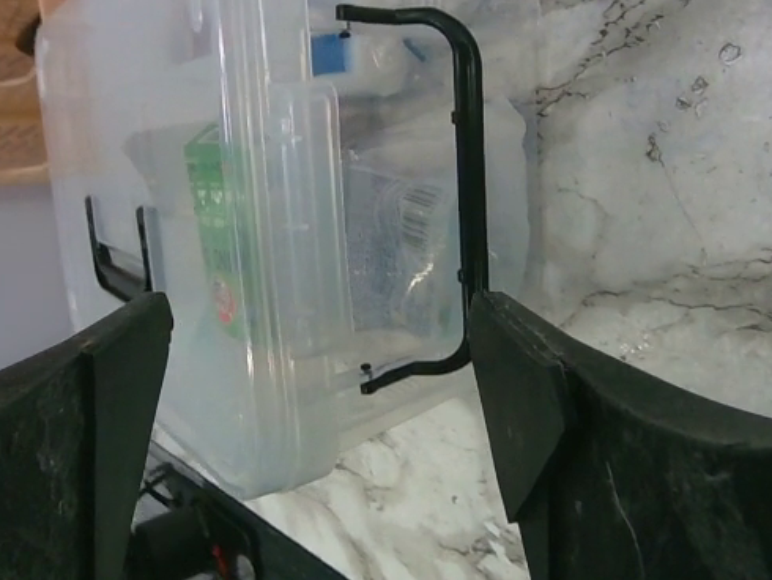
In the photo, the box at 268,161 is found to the left of the gripper.
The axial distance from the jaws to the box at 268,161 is 3.3 cm.
